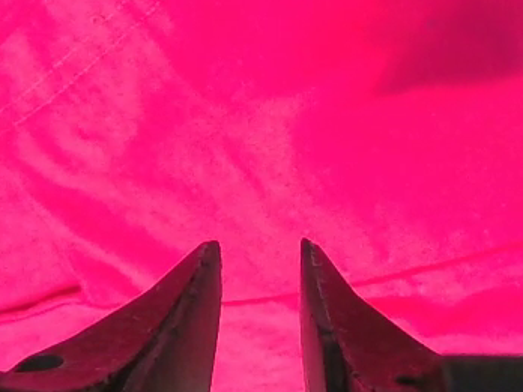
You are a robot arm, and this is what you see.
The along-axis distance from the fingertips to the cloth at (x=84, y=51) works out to six centimetres.
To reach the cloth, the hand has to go left.
